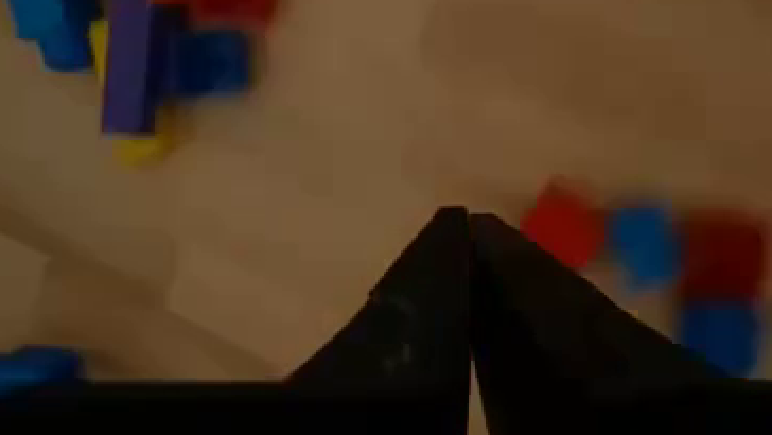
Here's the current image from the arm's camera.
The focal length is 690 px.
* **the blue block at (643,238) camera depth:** 29 centimeters
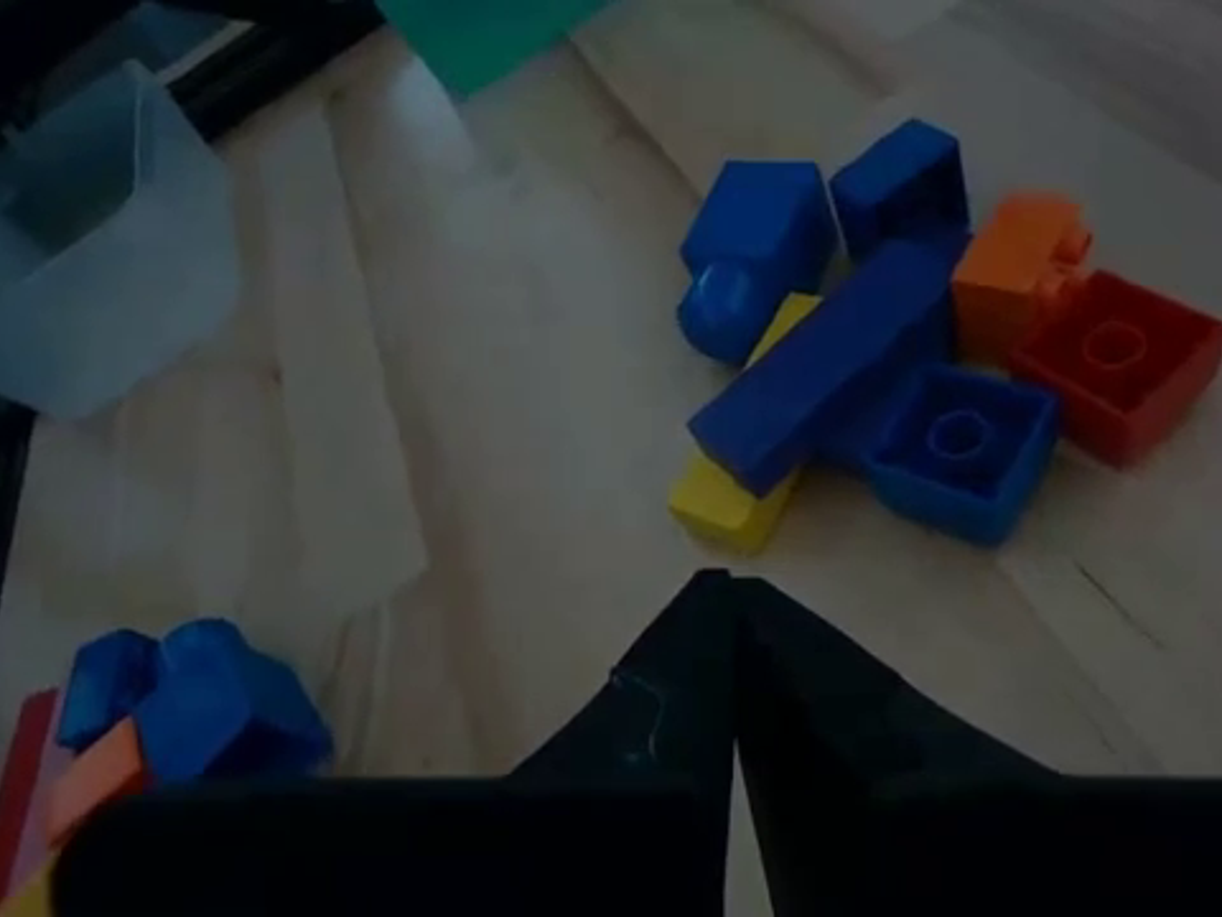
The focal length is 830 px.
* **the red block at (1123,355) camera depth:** 19 centimeters
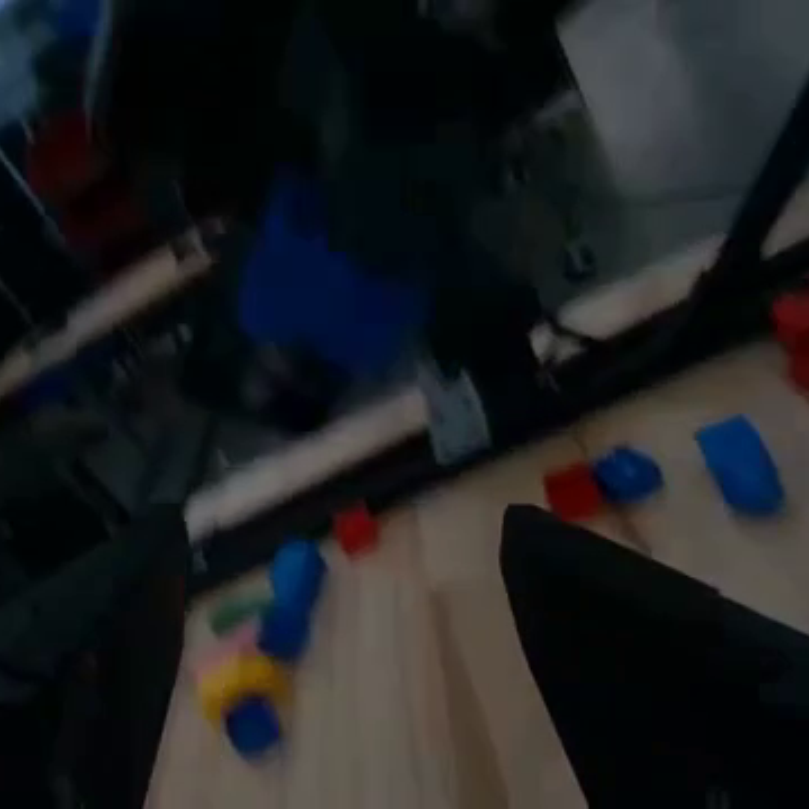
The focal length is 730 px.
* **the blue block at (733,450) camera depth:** 43 centimeters
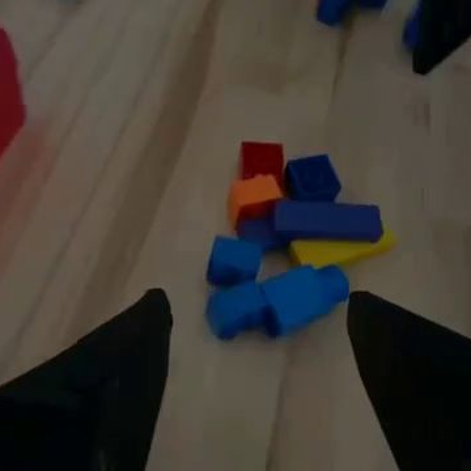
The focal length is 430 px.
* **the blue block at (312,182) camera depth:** 31 centimeters
